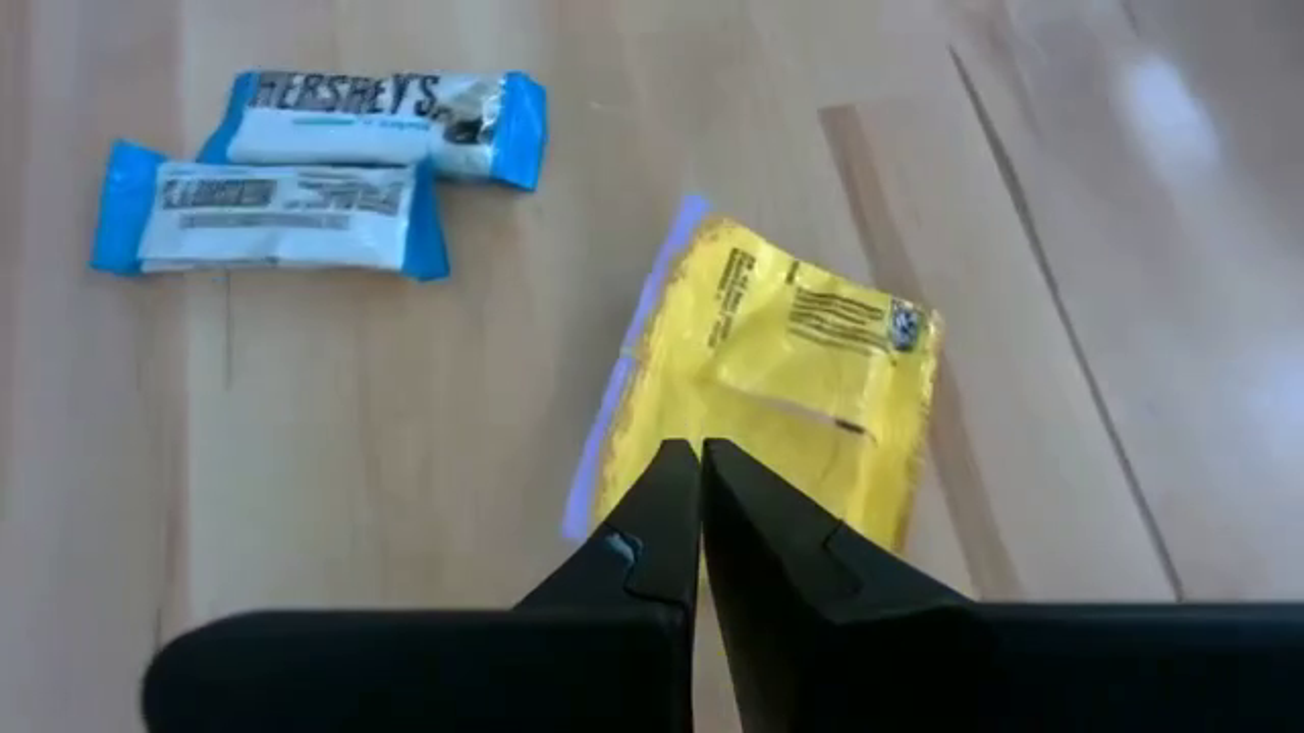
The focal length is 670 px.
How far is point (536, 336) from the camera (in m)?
0.169
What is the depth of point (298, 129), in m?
0.174
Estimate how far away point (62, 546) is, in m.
0.157
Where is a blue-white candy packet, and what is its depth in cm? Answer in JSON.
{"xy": [310, 119], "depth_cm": 17.5}
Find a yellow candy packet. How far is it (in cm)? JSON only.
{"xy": [777, 357], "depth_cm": 14.5}
